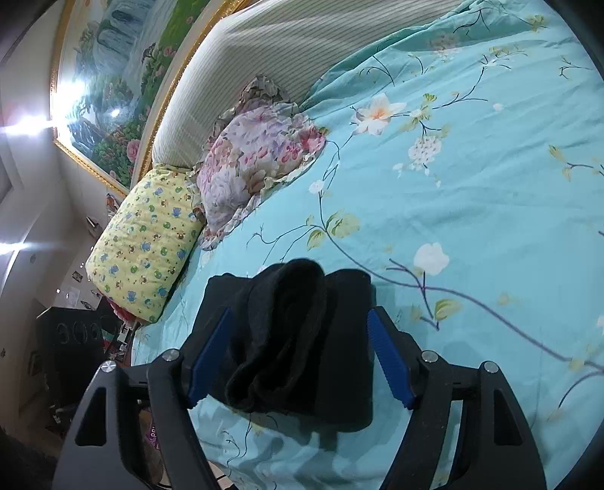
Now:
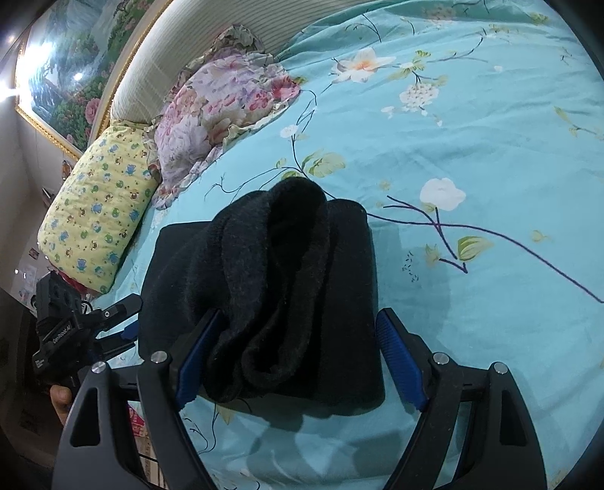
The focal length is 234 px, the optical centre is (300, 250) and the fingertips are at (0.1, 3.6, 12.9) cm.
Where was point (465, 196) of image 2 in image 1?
[449, 261]
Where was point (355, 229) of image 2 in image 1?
[356, 294]
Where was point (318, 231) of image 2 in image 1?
[318, 296]
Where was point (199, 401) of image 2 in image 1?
[236, 418]
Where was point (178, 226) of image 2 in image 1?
[225, 277]
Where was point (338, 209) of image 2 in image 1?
[341, 278]
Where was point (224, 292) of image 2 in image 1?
[249, 337]
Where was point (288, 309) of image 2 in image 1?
[294, 351]
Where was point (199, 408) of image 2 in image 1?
[236, 423]
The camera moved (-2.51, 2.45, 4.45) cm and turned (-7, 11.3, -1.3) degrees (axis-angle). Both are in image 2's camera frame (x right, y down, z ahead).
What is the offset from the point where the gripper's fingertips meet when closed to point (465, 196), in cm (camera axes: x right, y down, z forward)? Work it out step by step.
Same point in image 1: (449, 261)
Lens distortion: too large to triangulate
Depth by eye ≈ 11.4 cm
Right of the camera ≈ 10.1 cm
Down from the camera ≈ -3.3 cm
Offset = (right, down, depth) - fingertips = (10.1, -3.3, 11.4) - (0.1, 3.6, 12.9) = (10.0, -6.9, -1.5) cm
Would the fingertips close on that exact spot? no
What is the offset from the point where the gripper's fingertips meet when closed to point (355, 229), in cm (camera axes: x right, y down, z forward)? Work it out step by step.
Same point in image 1: (356, 294)
Lens distortion: small
With the camera's turn undone = (356, 294) rotated by (7, -11.3, 1.3) degrees = (308, 265)
Disparity in x = 308 - 355 = -47 px
Pixels from centre = 308 - 300 = 8 px
Depth = (focal length · move right - pixels from centre · move ahead) / disparity = (234 · (-2.51) - 8 · 4.45) / (-47) = (-587.34 - 35.6) / (-47) = -622.94 / (-47) = 13.3 cm
Right of the camera = (x - centre x) · depth / focal length = (355 - 300) · 13.3 / 234 = 3.1 cm
Down from the camera = (y - centre y) · depth / focal length = (229 - 250) · 13.3 / 234 = -1.2 cm
Offset = (right, down, depth) - fingertips = (3.1, -1.2, 13.3) - (0.1, 3.6, 12.9) = (3.0, -4.8, 0.4) cm
Would the fingertips close on that exact spot? no
